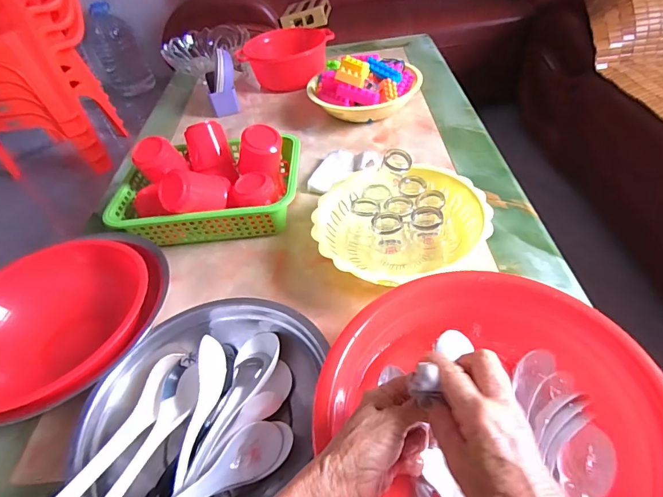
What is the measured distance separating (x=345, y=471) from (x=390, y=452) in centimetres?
3.6

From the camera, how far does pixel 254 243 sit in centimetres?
69.6

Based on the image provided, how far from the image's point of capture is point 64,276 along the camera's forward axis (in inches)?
23.03

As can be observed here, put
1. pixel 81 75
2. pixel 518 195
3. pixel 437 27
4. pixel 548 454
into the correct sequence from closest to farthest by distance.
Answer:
pixel 548 454
pixel 518 195
pixel 437 27
pixel 81 75

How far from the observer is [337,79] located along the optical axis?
85.8 centimetres

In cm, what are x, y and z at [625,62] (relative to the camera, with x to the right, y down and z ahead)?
(79.0, -50.1, 106.1)

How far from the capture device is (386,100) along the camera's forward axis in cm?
85.3

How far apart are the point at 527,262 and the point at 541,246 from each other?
0.039m

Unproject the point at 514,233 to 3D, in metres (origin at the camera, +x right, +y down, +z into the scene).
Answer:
(0.278, -0.023, 0.612)

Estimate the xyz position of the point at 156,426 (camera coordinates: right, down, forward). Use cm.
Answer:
(-18.3, 18.7, 44.9)

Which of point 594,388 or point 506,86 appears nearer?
point 594,388

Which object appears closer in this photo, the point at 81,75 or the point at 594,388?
the point at 594,388

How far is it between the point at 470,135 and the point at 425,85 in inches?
10.55

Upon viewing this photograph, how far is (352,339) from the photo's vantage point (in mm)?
427

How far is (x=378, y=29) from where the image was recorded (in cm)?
165.1

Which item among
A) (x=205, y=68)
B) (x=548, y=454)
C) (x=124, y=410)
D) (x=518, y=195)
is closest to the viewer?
(x=548, y=454)

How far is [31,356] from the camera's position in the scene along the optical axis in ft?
1.863

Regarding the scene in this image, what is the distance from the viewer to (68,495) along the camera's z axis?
1.254ft

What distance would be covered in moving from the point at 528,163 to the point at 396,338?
1403 millimetres

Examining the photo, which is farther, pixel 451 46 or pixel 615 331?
pixel 451 46

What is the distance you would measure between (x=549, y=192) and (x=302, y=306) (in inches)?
51.29

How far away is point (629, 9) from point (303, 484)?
1.375 meters

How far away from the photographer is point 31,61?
5.156 ft
